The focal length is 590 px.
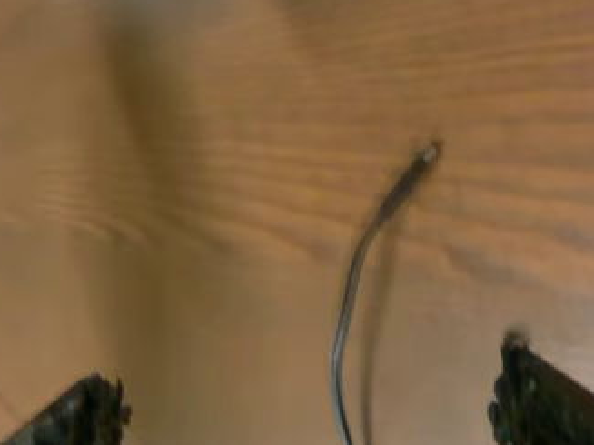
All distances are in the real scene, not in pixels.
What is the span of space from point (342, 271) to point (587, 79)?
13.4 centimetres

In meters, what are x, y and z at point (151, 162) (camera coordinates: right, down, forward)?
(-0.103, -0.043, 0.416)

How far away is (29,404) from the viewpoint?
1.884 ft

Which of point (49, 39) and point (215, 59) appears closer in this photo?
point (215, 59)

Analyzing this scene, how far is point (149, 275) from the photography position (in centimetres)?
41.5

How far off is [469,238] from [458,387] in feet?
0.19

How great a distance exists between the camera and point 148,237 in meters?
0.42

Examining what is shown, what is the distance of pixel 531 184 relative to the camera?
0.22 m

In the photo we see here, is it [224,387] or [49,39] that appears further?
[49,39]

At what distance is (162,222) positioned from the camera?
40.2 cm

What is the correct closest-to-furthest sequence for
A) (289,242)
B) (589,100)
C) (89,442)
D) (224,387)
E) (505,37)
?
(89,442) < (589,100) < (505,37) < (289,242) < (224,387)

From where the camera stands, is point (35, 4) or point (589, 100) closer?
point (589, 100)

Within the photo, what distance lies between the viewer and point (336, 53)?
0.29 meters

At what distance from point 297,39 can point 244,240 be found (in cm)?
11.5

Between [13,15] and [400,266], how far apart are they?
1.930 ft

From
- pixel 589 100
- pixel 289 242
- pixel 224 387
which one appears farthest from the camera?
pixel 224 387

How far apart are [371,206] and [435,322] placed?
0.195 ft

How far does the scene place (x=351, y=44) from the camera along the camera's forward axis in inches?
11.01

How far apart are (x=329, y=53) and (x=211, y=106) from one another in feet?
0.33

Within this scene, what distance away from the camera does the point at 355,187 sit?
27.7cm

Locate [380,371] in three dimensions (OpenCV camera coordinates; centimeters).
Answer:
(3.7, 6.6, 26.5)

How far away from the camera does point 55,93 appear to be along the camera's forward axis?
21.67 inches

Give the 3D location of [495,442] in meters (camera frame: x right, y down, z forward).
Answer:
(0.030, 0.033, 0.090)
